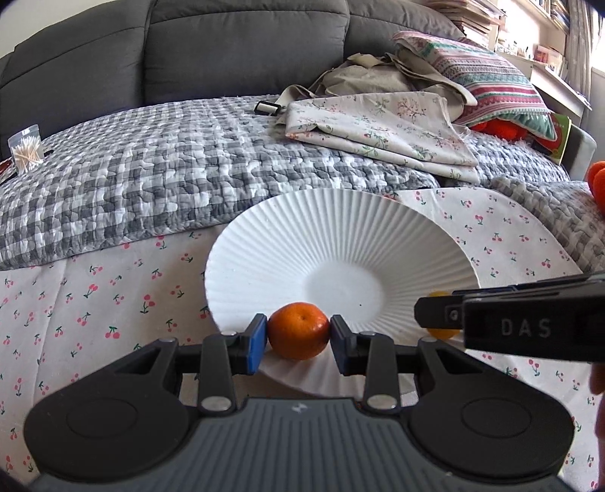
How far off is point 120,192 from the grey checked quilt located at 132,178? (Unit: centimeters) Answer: Approx. 2.2 cm.
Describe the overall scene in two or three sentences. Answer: A black gripper with blue tips is in front of a white ribbed dish, with a small orange fruit between its jaws. The dish sits on a white cloth dotted with small red prints. Behind it is a grey sofa draped with a checked cover, with folded fabric and a striped pillow on top.
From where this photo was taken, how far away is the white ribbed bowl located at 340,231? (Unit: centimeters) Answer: Approx. 27.0 cm.
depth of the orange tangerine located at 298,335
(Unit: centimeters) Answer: Approx. 13.6 cm.
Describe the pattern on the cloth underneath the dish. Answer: The cloth is white with a scattered print of small red cherry-like motifs.
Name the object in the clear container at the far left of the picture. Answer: Cotton swabs
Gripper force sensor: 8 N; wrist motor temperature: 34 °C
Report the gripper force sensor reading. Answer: The gripper force sensor reads 8 N.
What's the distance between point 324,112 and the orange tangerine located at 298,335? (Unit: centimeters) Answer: Approx. 41.7 cm.
